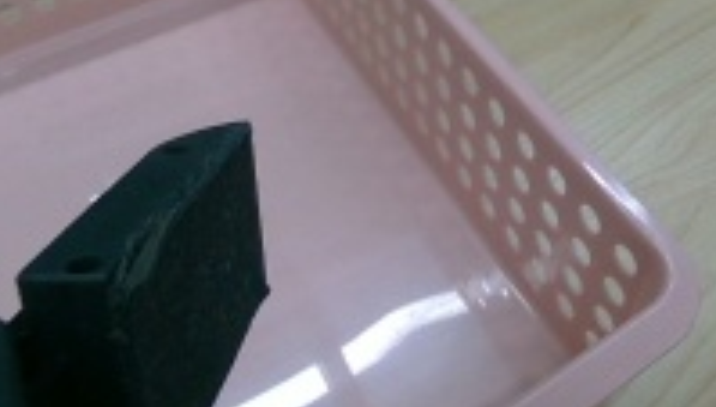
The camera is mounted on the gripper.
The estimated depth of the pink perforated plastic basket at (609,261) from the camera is 0.203 m.
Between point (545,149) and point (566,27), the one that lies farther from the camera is point (566,27).
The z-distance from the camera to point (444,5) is 0.237 m.
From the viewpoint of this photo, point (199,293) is 0.089 m away.
